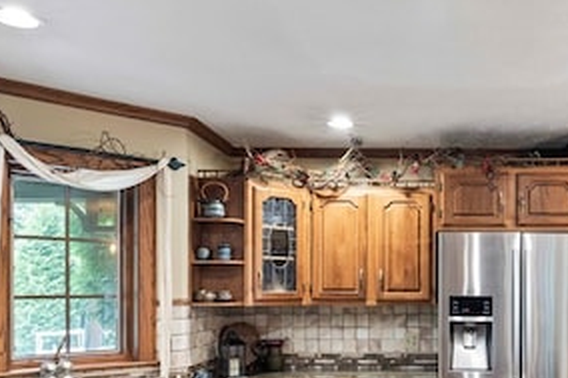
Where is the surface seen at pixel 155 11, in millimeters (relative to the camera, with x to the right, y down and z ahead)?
(-415, -606, 2335)

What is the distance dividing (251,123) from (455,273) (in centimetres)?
152

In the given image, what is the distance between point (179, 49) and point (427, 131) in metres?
1.66

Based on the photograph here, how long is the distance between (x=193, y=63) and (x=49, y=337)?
164cm

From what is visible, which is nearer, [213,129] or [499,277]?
[499,277]

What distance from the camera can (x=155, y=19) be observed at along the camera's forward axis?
240 cm

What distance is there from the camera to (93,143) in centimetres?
357

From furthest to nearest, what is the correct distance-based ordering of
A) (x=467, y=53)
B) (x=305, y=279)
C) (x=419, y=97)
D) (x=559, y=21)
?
1. (x=305, y=279)
2. (x=419, y=97)
3. (x=467, y=53)
4. (x=559, y=21)

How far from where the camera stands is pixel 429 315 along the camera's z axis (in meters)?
4.14

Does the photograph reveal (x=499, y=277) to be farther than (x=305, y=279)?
No

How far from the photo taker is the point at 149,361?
3.55 m

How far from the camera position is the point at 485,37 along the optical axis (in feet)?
7.44

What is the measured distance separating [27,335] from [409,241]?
2186mm

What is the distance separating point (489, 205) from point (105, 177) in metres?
2.16

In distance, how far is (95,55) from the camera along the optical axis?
2.83m

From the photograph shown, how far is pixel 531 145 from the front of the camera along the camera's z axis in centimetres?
386

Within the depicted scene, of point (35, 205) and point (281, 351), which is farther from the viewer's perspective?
point (281, 351)

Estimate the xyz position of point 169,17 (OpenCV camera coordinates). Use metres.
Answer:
(-0.38, -0.60, 2.38)

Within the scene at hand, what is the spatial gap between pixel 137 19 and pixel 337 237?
6.54 ft

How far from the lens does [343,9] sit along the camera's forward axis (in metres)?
2.16

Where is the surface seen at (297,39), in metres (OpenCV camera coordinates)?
(0.07, -0.58, 2.47)

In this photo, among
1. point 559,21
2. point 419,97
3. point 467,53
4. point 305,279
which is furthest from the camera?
point 305,279

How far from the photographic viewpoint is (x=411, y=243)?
385 cm
